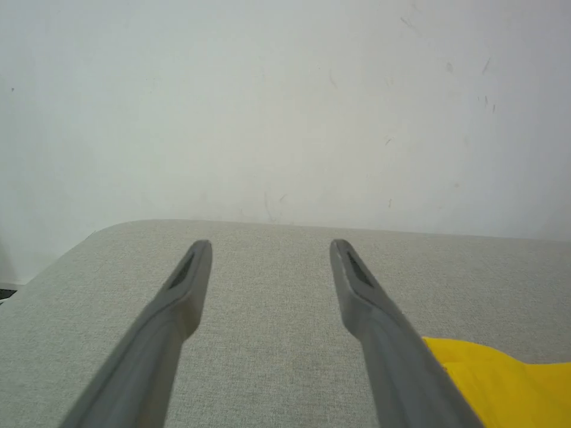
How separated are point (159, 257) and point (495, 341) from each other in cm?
38.9

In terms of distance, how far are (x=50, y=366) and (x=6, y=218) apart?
28.96 inches

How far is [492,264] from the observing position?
365 millimetres

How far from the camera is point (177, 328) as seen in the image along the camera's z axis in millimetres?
74

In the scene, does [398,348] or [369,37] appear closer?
[398,348]

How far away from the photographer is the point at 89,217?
71.2 centimetres

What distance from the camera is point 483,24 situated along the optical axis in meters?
0.455

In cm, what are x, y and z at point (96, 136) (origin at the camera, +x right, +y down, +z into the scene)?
(-40.1, -16.5, 60.4)

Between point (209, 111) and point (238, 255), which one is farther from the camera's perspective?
point (209, 111)

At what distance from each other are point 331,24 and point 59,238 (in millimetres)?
821

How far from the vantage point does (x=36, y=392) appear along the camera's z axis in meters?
0.224

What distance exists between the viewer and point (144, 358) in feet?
0.200

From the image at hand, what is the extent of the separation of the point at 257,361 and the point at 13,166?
30.59 inches

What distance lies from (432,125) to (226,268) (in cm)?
45.3

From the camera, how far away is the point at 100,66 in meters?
0.531

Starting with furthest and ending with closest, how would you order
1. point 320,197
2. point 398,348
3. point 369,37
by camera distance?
point 320,197 > point 369,37 > point 398,348

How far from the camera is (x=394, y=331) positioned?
0.067 meters

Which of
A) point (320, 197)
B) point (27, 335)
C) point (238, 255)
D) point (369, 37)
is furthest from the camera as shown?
point (320, 197)

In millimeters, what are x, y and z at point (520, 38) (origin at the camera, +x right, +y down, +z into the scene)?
(385, -288, 459)

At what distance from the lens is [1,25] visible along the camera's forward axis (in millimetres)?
505

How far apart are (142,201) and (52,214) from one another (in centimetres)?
26.0

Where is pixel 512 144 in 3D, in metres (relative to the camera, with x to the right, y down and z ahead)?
(0.429, -0.131, 0.546)
